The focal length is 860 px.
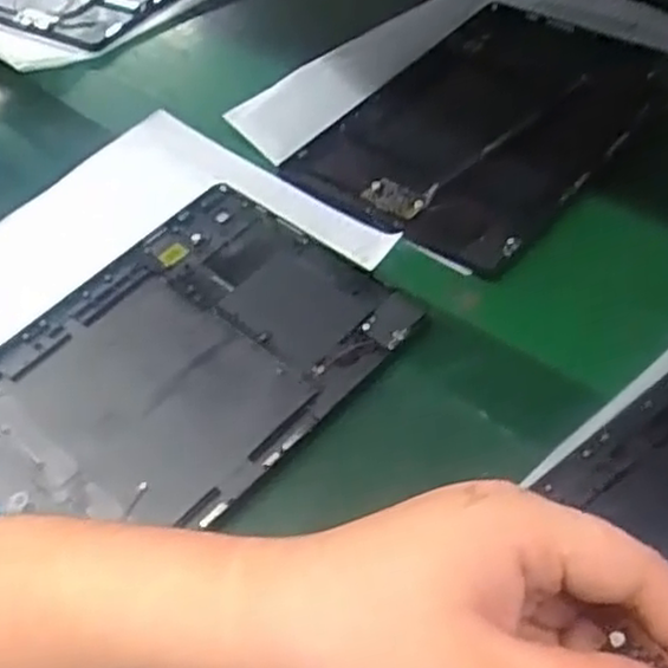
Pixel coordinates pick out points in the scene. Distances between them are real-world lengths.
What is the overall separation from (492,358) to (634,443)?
0.246 feet

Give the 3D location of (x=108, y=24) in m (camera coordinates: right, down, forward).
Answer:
(-0.171, -0.234, 0.651)

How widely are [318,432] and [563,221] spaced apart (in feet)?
0.656

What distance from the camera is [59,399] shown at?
407 millimetres

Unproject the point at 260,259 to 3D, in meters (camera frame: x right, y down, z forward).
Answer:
(-0.039, -0.039, 0.455)

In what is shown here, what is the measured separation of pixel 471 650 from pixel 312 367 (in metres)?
0.186

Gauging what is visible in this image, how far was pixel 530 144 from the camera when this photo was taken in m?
0.519

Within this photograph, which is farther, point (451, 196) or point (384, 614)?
point (451, 196)

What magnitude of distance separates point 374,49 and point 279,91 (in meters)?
0.085

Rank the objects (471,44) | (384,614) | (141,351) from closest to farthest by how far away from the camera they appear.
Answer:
1. (384,614)
2. (141,351)
3. (471,44)

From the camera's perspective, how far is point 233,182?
0.487 meters

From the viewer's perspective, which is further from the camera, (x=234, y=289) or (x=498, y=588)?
(x=234, y=289)

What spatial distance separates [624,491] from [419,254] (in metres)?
0.168

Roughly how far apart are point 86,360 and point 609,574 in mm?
269

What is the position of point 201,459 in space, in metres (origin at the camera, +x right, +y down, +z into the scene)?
(-0.059, 0.056, 0.377)

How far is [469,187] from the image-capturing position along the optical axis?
499mm

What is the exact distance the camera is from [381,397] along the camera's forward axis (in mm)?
393

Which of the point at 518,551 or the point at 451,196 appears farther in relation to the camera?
the point at 451,196

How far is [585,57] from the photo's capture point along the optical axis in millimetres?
596

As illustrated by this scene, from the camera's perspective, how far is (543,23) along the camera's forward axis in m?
0.624

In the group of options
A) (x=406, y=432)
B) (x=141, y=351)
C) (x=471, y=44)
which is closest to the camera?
(x=406, y=432)

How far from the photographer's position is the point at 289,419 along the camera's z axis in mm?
387

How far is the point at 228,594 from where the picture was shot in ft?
0.854
